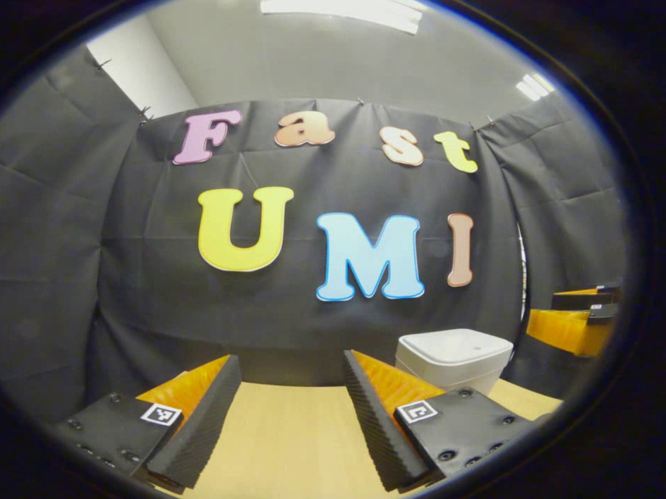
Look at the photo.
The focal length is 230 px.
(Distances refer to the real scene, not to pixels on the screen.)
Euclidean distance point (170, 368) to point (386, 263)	36 inches
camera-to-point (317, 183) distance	29 inches
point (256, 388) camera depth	25 inches
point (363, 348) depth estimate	26 inches
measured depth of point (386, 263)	27 inches
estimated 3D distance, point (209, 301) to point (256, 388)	16 inches
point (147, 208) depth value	25 inches
